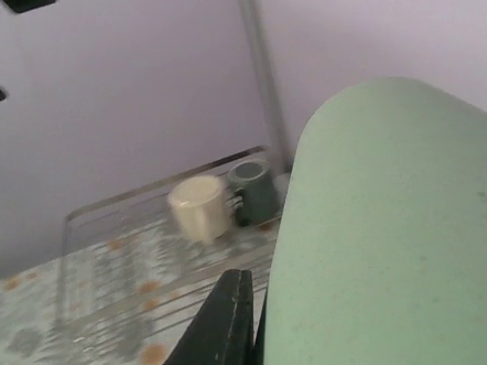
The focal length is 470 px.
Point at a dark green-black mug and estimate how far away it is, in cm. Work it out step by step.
Location: (257, 201)
Opposite edges: (248, 160), (260, 224)
Apparent span = √((260 - 248)² + (224 - 160)²) = 65 px
Real span ≈ 12.0 cm
Distance = focal length · real span / apparent span = 470 · 12.0 / 65 = 86.8 cm
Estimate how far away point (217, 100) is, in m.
1.019
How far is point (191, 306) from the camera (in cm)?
75.6
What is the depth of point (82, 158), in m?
0.966
